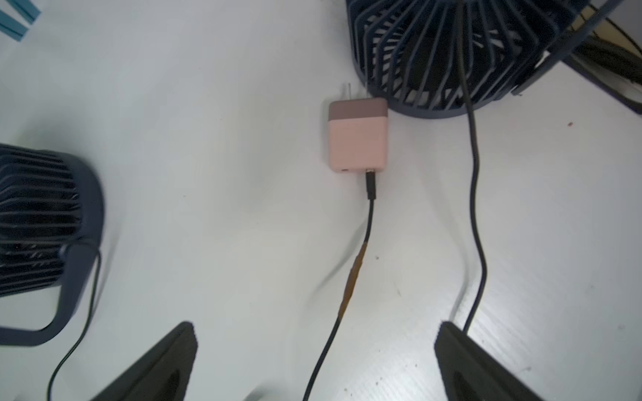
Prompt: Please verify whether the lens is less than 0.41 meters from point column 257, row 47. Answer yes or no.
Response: yes

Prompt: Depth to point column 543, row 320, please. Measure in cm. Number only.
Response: 16

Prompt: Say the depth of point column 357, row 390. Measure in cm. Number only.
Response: 18

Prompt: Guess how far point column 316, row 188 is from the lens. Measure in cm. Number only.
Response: 20

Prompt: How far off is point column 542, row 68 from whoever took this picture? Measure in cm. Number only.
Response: 14

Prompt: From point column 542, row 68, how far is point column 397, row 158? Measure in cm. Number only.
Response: 9

